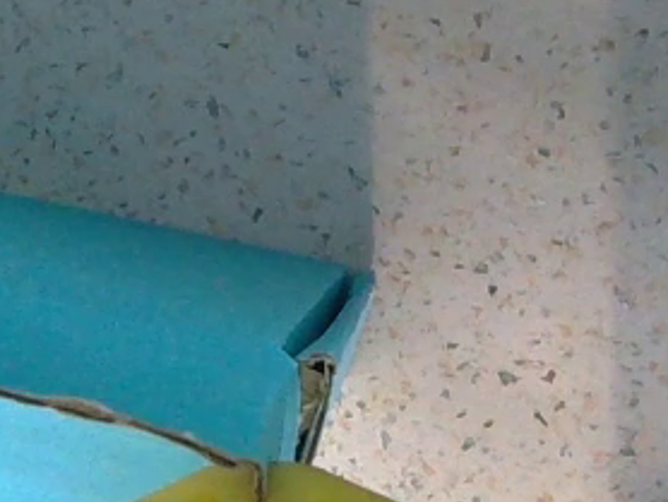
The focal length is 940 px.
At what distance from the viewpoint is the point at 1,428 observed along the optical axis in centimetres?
10.4

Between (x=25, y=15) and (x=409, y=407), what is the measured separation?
0.14 meters

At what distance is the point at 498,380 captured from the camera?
232 millimetres

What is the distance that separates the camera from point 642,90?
22.8 cm

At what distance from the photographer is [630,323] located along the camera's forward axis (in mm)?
230

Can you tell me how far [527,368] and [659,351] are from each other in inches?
1.20

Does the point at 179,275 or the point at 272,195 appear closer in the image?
the point at 179,275

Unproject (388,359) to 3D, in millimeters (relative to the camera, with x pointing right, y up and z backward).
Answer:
(13, -26, -234)

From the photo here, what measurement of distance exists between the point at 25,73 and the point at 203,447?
17.0 centimetres

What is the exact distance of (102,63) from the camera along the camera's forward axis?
238 millimetres

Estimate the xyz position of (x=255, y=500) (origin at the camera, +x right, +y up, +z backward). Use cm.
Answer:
(-0.7, -2.2, -8.4)

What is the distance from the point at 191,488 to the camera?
85 millimetres

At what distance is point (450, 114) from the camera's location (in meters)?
0.23

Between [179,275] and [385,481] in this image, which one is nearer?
[179,275]

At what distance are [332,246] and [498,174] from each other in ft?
0.14

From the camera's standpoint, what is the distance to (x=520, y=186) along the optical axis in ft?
0.76

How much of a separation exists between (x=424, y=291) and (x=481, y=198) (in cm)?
2.7

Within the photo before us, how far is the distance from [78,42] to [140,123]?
28 mm

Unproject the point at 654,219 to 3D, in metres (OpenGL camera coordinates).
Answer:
(0.075, 0.008, -0.229)

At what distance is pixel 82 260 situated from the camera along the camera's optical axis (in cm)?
17.0
